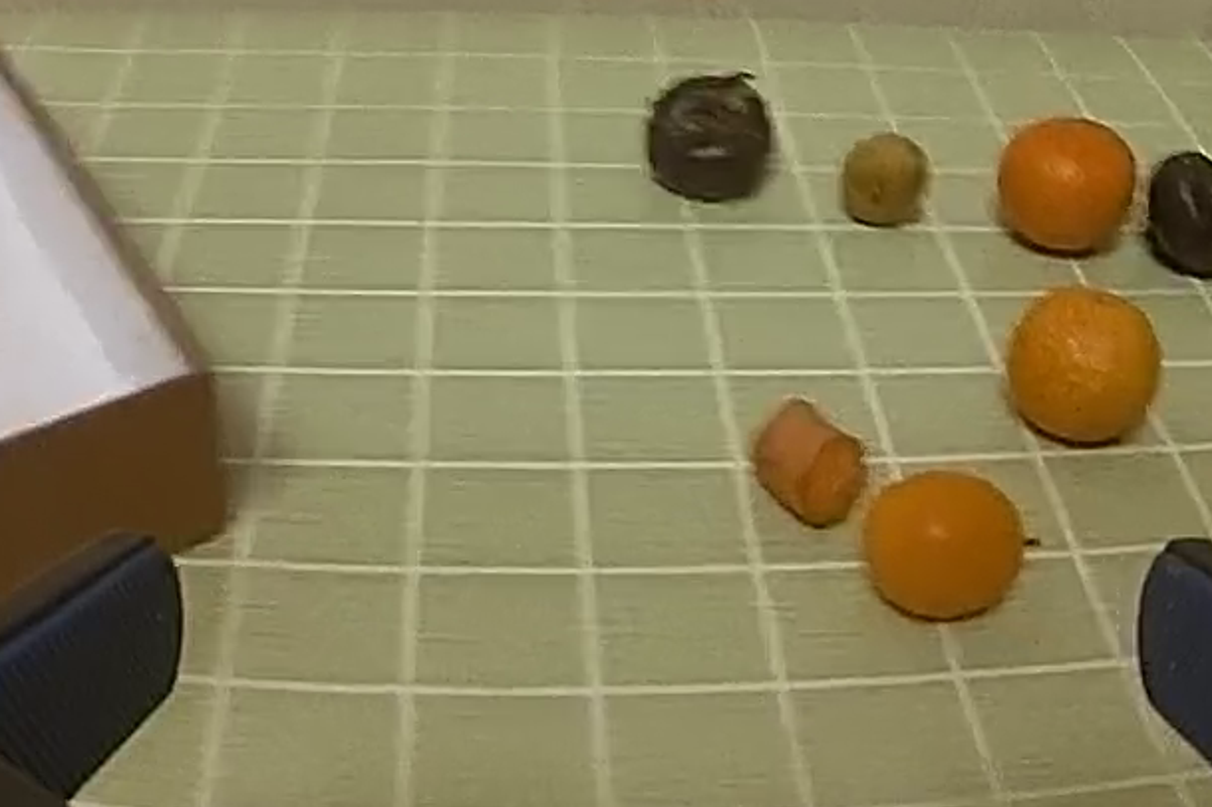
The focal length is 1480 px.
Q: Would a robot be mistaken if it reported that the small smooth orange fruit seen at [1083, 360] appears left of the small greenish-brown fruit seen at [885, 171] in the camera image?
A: yes
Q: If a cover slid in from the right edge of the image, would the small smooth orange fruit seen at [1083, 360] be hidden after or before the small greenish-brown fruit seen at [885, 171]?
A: before
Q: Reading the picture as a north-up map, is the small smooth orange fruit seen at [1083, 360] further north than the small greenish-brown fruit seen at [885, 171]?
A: no
